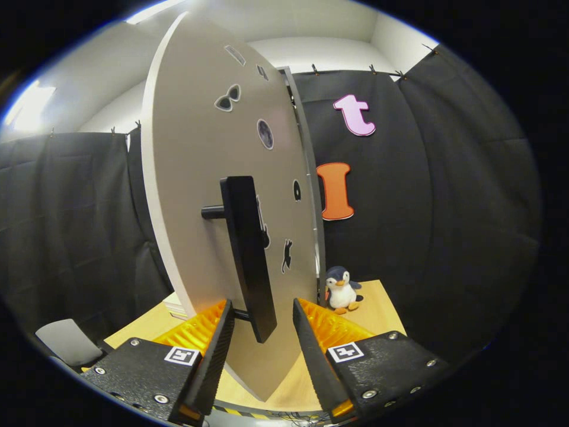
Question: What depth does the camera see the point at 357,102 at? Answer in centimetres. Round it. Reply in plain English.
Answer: The distance from the camera to the point at 357,102 is 77 cm.

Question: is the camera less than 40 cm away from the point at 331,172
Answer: Nope

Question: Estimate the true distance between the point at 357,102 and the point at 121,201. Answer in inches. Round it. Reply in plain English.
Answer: The point at 357,102 and the point at 121,201 are 61 in apart.

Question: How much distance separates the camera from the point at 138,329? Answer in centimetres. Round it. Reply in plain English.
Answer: The estimated depth of the point at 138,329 from the camera is 49 cm.

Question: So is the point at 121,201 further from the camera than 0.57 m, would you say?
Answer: Yep

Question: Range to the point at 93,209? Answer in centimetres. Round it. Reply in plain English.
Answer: Measured from the camera, the point at 93,209 is 76 cm away.

